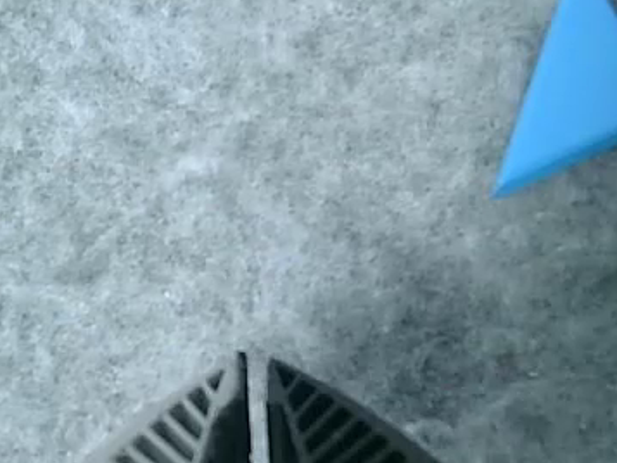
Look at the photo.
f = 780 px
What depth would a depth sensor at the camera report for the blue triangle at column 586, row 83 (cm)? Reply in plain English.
In this image, the depth of the blue triangle at column 586, row 83 is roughly 13.0cm.
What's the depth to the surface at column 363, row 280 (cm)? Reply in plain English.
In camera coordinates, the surface at column 363, row 280 has a depth of 14.1cm.
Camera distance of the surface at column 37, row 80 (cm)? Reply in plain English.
The surface at column 37, row 80 appears at a camera distance of 16.5cm.
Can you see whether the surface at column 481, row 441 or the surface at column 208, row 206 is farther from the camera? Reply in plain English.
When the surface at column 481, row 441 and the surface at column 208, row 206 are compared by camera distance, the farther is the surface at column 208, row 206.
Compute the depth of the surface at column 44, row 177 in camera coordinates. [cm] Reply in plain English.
The surface at column 44, row 177 lies at roughly 16.1cm from the camera.
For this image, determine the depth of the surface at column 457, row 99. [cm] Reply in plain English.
Measured from the camera, the surface at column 457, row 99 is 14.3cm away.
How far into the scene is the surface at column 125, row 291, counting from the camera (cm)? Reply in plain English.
The camera sees the surface at column 125, row 291 at a depth of 15.2cm.
